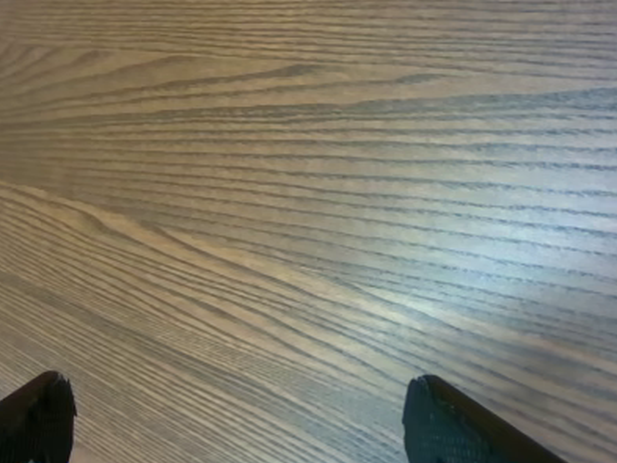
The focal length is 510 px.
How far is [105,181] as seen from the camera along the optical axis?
0.36 m

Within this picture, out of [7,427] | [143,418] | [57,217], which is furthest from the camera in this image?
[57,217]

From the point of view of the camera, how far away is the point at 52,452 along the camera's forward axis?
8.3 cm

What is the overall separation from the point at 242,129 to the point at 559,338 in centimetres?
20.5

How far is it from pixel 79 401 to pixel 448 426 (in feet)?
1.11

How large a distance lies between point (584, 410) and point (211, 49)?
11.43 inches

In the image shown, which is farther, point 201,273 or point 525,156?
point 201,273

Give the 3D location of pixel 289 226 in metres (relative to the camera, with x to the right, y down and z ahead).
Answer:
(-0.012, -0.003, 0.303)

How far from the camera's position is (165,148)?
1.125 ft

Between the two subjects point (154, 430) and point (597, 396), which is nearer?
point (597, 396)

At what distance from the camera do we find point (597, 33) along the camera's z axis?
25.6cm

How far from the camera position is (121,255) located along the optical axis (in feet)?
1.14

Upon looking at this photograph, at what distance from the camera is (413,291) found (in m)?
0.27

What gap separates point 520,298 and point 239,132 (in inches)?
7.23

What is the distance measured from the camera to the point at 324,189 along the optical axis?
0.30 m

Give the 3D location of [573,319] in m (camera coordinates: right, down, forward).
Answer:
(0.117, 0.039, 0.247)

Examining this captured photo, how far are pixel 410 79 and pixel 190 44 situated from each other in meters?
0.16

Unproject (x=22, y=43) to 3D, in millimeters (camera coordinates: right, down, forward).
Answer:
(-253, -167, 415)

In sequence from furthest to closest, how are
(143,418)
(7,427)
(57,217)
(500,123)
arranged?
(57,217), (143,418), (500,123), (7,427)

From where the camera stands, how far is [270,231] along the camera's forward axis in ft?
1.01

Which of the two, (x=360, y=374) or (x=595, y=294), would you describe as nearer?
(x=595, y=294)

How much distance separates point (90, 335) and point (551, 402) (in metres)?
0.28

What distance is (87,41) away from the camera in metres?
0.38
